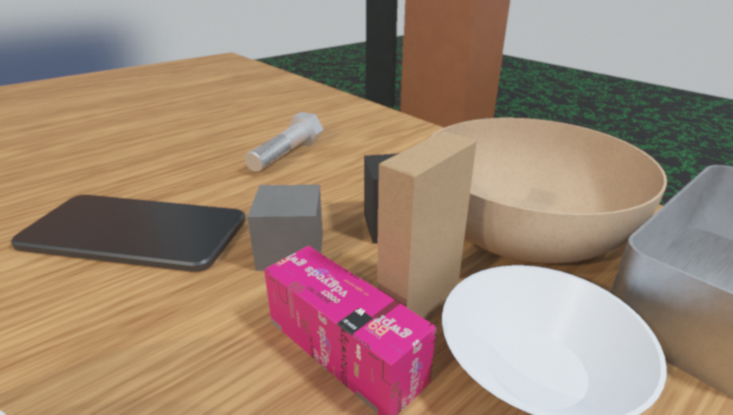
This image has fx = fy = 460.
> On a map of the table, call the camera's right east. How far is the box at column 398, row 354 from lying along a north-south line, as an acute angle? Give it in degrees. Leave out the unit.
46
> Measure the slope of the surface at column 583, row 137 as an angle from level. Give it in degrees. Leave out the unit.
88
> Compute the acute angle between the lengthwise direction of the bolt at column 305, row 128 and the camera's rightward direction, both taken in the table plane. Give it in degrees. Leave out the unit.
66
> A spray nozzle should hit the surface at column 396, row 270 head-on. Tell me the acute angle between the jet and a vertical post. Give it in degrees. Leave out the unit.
90
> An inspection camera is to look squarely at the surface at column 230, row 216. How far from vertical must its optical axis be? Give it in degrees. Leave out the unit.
0
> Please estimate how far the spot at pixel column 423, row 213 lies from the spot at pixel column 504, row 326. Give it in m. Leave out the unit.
0.09
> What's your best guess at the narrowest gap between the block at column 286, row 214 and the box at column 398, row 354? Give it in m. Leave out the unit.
0.03
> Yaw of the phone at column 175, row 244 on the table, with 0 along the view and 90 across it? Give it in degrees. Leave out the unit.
80
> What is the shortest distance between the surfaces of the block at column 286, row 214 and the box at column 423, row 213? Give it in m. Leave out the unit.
0.06
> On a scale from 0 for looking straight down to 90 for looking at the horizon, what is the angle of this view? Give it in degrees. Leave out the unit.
60
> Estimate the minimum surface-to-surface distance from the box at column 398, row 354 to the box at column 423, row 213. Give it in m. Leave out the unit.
0.01
